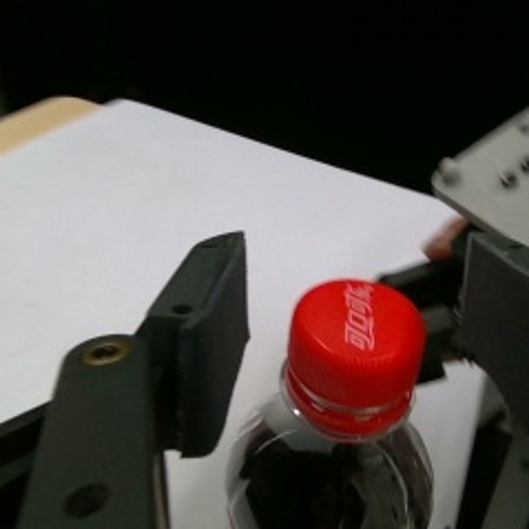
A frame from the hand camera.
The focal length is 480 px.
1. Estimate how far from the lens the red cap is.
10.2 cm
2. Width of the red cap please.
2.9 cm
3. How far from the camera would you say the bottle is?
11.6 cm
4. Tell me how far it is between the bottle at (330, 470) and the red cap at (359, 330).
3.9 cm
